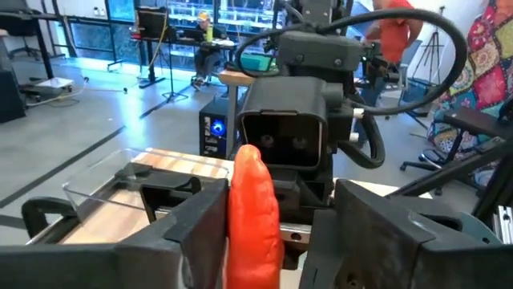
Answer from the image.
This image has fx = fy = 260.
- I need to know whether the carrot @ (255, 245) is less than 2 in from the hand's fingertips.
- yep
